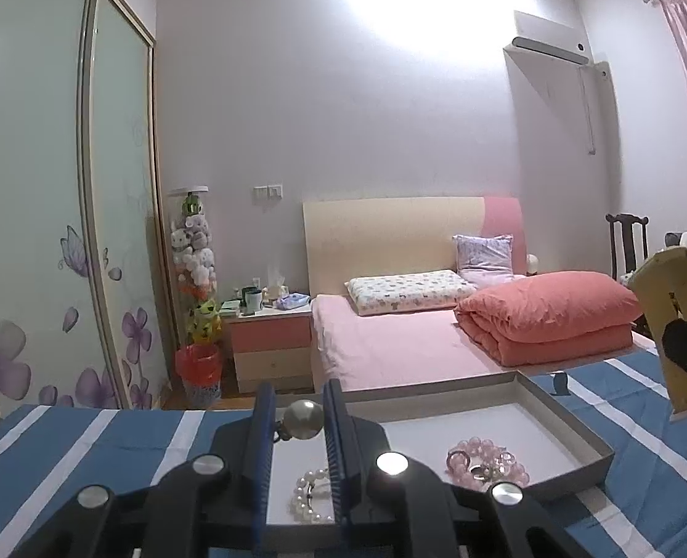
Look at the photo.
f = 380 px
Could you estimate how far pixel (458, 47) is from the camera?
Roughly 87.3 in

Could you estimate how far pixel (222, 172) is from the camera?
Roughly 84.4 in

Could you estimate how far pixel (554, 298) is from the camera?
Roughly 48.3 in

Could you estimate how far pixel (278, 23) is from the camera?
Roughly 80.2 in

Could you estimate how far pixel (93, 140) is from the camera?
Roughly 50.0 in

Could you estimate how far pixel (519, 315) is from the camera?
Roughly 46.7 in

